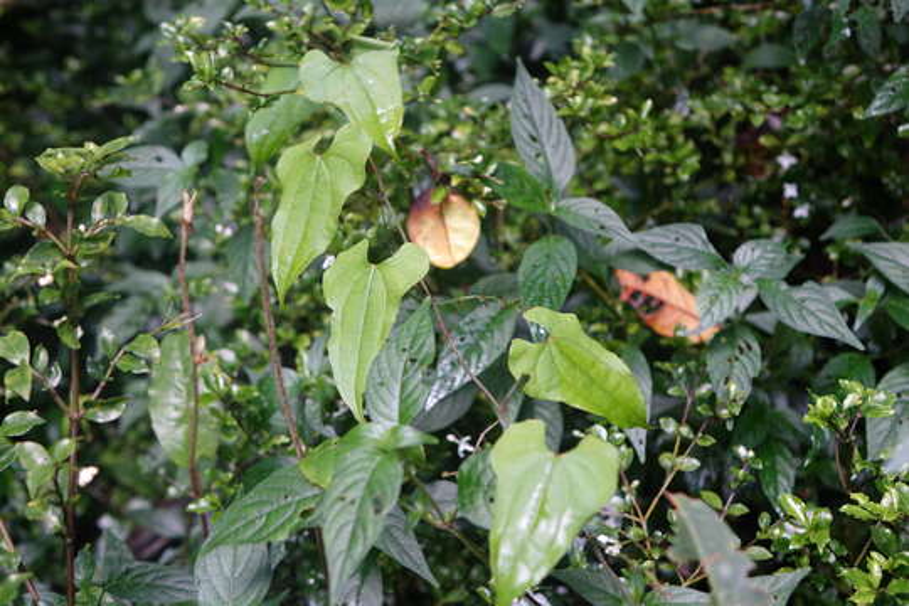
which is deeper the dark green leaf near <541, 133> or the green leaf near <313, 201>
the dark green leaf
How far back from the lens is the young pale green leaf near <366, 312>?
48.7 cm
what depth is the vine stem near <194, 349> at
59.5 cm
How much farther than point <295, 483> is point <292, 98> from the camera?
8.6 cm
